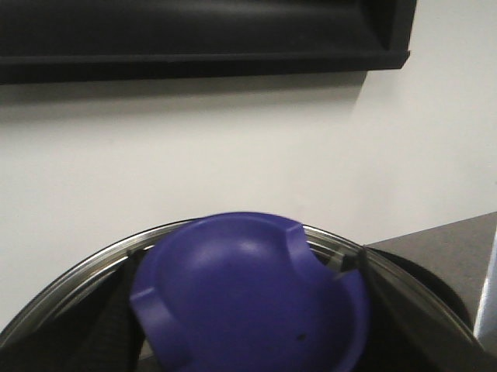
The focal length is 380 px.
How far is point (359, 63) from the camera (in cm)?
47.2
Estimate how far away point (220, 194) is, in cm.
51.4
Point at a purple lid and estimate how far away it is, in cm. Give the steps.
Pixel: (234, 294)
Endpoints: (131, 292), (365, 292)
Apparent size = 365 - 131 = 234 px
True size ~ 5.5 cm
Distance from the camera = focal length * true size / apparent size = 380 * 5.5 / 234 = 8.9 cm
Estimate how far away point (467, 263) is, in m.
0.610
